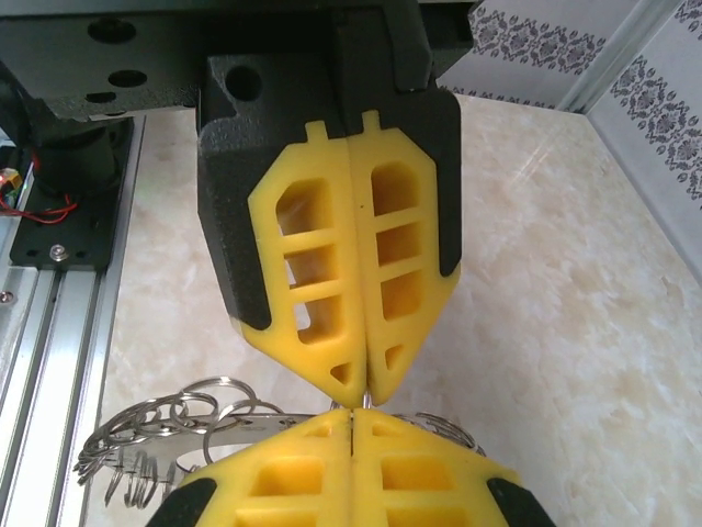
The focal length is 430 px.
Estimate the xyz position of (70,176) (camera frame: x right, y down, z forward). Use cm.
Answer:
(-23.6, -7.7, 36.0)

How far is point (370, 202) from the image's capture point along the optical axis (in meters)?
0.087

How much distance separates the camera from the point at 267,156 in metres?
0.077

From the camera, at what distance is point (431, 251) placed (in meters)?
0.099

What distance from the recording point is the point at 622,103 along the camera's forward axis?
74.5 centimetres

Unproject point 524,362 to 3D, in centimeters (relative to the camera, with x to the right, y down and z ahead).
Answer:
(17.3, 9.4, 42.8)

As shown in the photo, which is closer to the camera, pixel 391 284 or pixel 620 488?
pixel 391 284

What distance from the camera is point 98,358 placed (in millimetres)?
323

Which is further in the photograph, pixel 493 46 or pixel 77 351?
pixel 493 46

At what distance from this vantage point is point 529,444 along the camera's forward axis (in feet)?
1.250

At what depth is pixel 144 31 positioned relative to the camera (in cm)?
6.9

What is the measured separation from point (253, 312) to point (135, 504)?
0.873 ft

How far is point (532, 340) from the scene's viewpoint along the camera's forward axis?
44.7cm

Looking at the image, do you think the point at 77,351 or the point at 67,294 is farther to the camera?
the point at 67,294

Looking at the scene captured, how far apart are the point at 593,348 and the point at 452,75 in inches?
20.01

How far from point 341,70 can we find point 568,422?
426 mm

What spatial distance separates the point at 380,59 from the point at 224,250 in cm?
4.6
